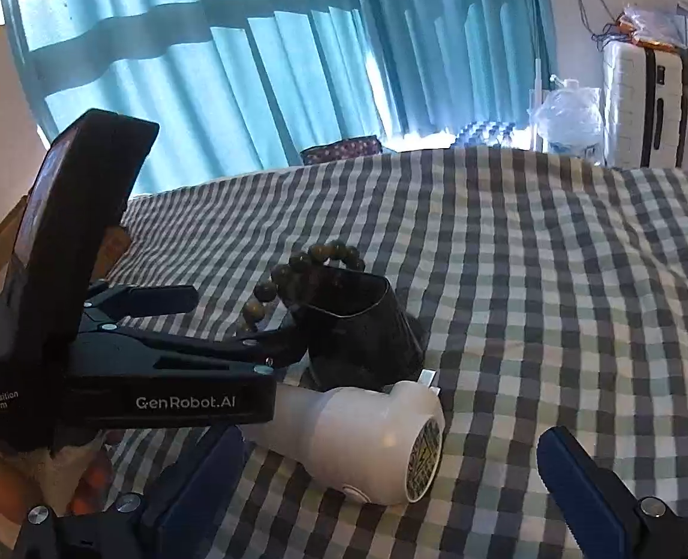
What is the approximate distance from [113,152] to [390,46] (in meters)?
1.961

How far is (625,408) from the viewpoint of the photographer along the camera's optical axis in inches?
4.41

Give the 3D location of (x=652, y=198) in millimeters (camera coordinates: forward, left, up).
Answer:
(186, -209, 65)

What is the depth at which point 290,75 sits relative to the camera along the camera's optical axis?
1.318 m

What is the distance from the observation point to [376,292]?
0.481ft

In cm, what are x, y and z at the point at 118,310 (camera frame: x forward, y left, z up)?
(17.1, 12.1, -1.3)

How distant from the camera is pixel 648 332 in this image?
0.427 ft

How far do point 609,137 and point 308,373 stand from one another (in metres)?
1.502

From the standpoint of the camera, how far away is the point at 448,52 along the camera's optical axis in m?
1.549

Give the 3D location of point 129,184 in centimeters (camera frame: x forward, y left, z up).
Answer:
(10.3, 7.0, 3.2)

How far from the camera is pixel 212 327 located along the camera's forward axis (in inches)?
9.70

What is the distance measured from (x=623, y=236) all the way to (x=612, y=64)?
133.1 centimetres

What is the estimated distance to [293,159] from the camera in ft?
4.553

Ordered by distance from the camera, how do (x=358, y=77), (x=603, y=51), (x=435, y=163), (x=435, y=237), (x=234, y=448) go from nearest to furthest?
1. (x=234, y=448)
2. (x=435, y=237)
3. (x=435, y=163)
4. (x=603, y=51)
5. (x=358, y=77)

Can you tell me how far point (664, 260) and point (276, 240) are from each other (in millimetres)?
274

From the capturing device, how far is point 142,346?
109 mm

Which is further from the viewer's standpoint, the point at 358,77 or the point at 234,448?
the point at 358,77

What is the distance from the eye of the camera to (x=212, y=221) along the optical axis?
0.362 metres

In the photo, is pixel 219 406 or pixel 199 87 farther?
pixel 199 87

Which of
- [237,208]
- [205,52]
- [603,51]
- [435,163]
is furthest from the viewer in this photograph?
[603,51]

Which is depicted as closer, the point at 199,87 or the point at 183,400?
the point at 183,400

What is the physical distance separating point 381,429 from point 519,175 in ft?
0.719

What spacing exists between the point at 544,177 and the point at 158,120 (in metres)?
1.017
